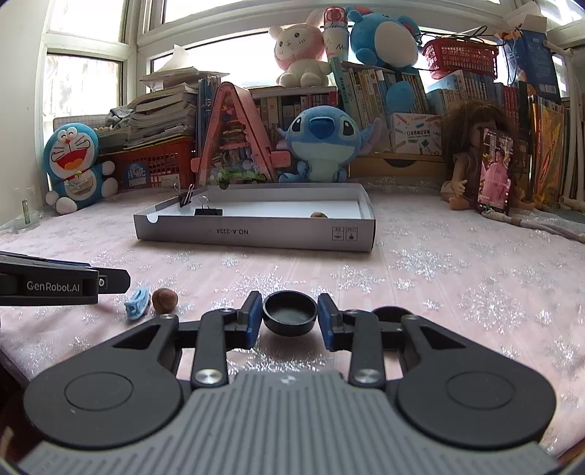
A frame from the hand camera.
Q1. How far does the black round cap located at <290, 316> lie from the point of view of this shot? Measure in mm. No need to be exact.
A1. 151 millimeters from the camera.

